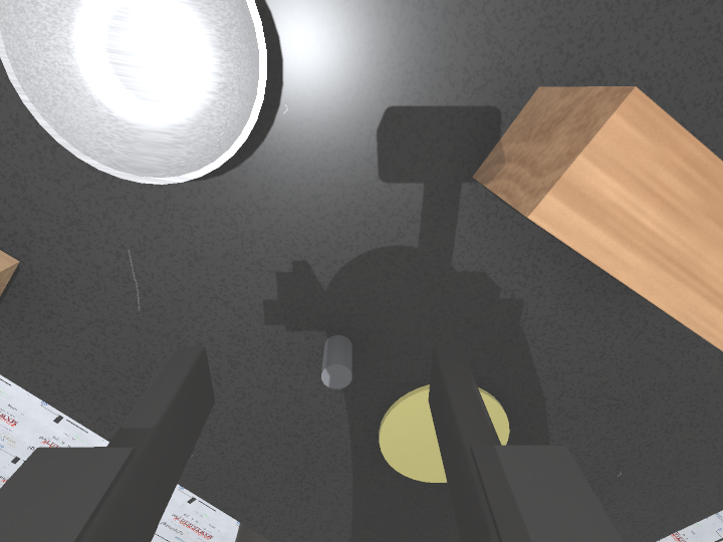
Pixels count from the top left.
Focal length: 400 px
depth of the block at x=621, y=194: 0.14 m
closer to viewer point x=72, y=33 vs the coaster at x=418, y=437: point x=72, y=33
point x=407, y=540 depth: 0.33 m
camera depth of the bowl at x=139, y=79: 0.19 m
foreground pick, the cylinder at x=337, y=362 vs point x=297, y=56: point x=297, y=56
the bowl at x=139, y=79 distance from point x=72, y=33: 0.03 m
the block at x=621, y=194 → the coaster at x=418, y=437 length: 0.21 m
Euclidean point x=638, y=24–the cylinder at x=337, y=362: 0.22 m
